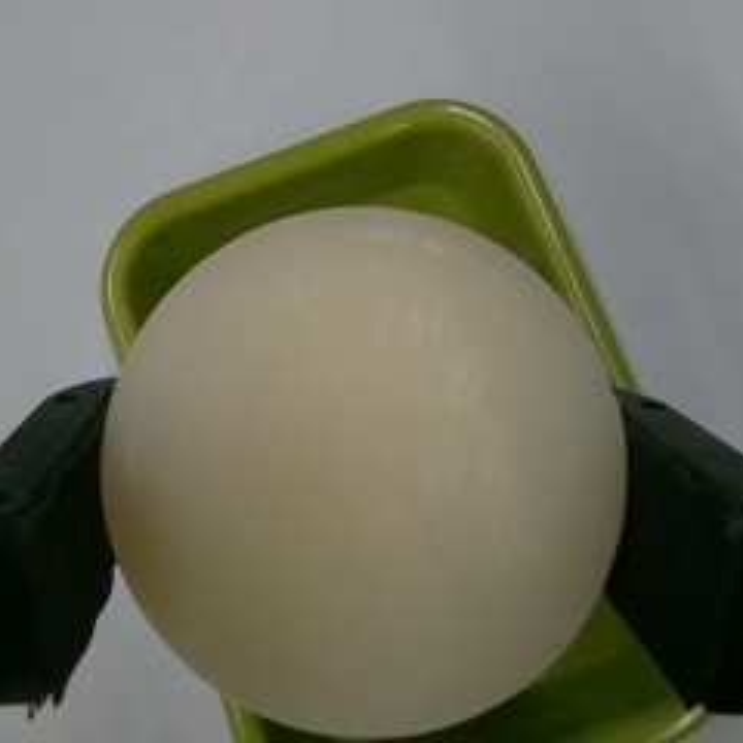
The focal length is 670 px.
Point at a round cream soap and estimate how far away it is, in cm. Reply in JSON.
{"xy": [366, 469], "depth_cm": 6.6}
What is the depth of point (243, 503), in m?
0.069
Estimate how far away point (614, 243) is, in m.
0.163
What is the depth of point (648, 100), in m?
0.168
